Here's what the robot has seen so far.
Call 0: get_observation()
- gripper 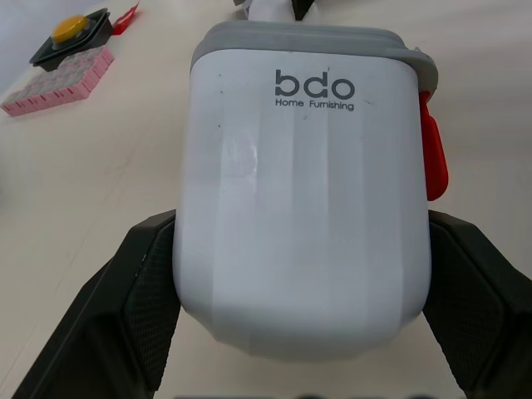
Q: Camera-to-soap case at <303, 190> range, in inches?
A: Maybe 2.8 inches.
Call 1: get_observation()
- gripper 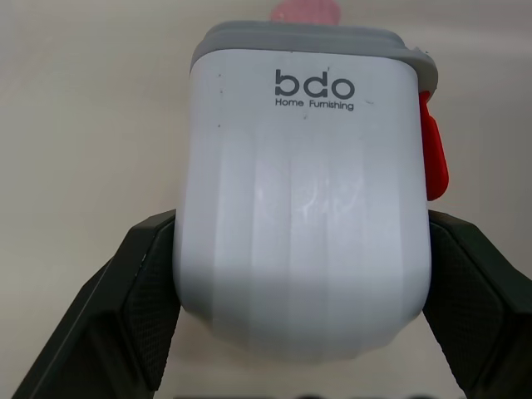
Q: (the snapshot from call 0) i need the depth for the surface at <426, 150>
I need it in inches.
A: Somewhere near 3.7 inches.
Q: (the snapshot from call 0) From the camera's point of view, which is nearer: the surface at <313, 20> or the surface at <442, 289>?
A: It looks like the surface at <442, 289> is nearer.
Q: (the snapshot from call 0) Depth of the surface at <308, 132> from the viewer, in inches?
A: It's 2.9 inches away.
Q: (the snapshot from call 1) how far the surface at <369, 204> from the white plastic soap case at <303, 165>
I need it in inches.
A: ~0.7 inches
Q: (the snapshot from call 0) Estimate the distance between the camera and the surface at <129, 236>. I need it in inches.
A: Roughly 2.9 inches from the viewpoint.
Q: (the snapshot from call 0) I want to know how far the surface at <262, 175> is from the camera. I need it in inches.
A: About 2.8 inches from the camera.
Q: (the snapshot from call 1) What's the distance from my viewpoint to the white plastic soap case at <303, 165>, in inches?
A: Depth: 2.9 inches.
